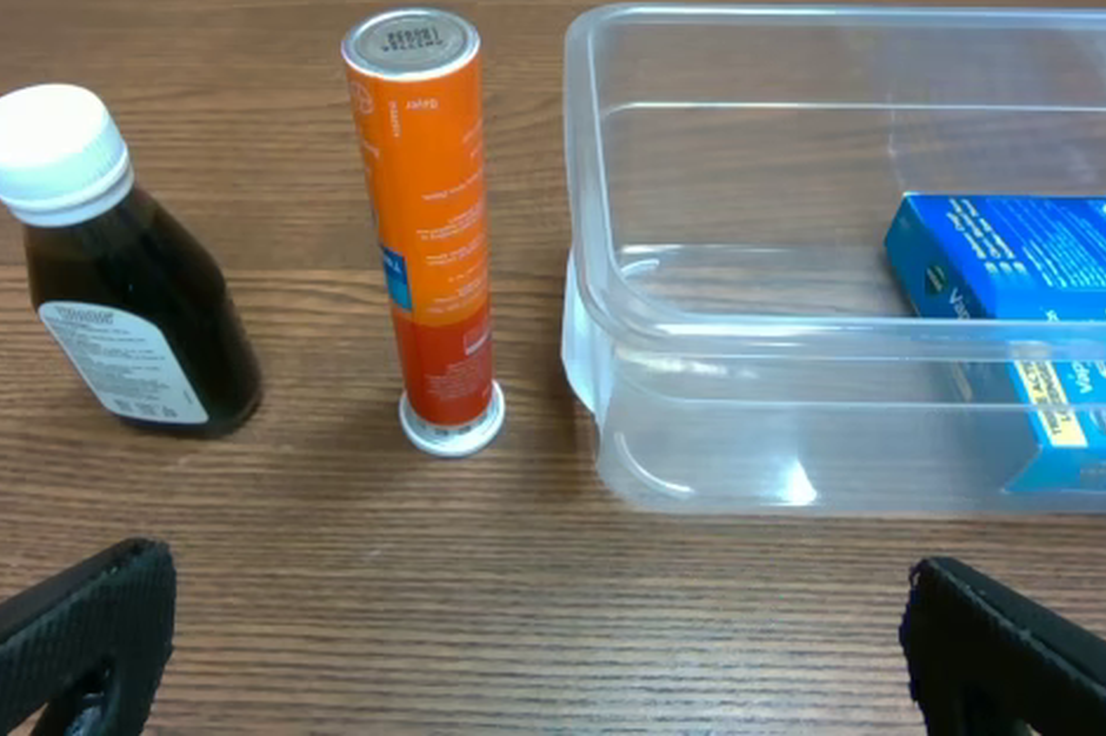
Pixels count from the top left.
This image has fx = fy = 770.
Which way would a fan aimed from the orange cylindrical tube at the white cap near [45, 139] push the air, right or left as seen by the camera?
left

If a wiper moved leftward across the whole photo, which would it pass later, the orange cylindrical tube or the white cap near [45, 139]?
the white cap

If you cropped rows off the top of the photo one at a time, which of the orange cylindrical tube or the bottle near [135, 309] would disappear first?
the orange cylindrical tube

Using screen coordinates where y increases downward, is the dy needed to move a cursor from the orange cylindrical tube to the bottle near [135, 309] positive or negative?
positive

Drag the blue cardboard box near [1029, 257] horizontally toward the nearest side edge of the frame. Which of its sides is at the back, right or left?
left

